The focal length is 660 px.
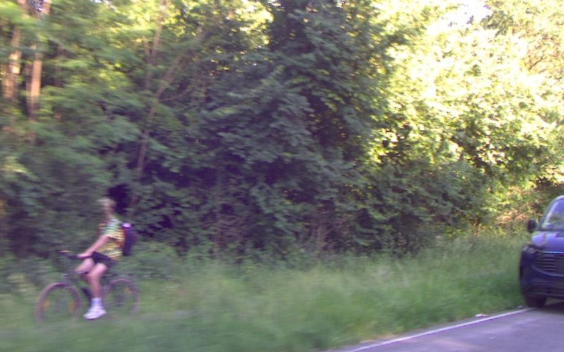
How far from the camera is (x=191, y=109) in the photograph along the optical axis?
1593cm

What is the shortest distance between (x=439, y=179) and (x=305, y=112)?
21.6 feet

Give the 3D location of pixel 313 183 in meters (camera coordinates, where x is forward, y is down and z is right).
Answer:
(16.57, 0.18, 0.71)

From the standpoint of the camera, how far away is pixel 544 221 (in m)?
12.7

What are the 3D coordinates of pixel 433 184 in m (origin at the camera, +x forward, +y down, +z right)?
(20.69, 0.25, 4.22)

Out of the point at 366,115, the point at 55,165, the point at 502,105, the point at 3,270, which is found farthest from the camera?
the point at 502,105

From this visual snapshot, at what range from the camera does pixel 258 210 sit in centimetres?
1727

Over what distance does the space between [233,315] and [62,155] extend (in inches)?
185

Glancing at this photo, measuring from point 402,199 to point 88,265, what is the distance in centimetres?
1291

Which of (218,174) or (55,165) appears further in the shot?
(218,174)

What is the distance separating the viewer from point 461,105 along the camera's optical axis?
2061 centimetres

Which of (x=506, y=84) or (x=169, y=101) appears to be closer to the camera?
(x=169, y=101)

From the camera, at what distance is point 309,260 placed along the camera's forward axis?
16.2 metres

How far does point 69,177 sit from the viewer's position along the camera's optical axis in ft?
39.6

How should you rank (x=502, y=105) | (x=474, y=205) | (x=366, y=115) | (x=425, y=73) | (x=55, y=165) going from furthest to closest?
(x=474, y=205), (x=502, y=105), (x=425, y=73), (x=366, y=115), (x=55, y=165)

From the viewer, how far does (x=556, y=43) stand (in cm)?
3132

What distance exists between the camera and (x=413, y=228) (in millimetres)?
22255

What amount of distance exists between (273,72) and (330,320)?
6.38m

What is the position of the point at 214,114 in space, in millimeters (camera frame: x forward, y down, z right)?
(14840, -1308, -1517)

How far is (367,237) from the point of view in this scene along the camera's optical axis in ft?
65.0

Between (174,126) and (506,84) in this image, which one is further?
(506,84)

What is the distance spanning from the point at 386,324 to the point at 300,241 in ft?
24.6

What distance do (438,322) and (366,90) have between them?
22.9 ft
